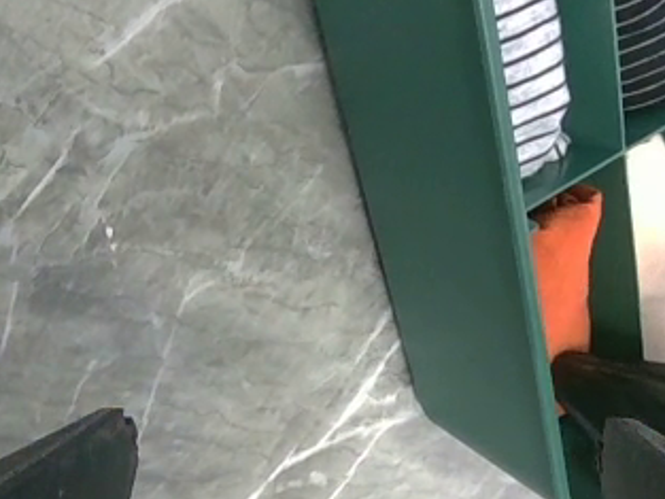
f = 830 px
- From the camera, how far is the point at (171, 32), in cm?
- It's roughly 23.6 centimeters from the lens.
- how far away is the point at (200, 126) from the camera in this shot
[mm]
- It's about 246 millimeters away.
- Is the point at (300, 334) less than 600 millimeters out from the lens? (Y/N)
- Y
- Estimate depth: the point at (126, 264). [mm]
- Close to 242 millimeters.
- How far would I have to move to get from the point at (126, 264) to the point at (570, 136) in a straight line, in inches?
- Estimated: 5.4 inches.
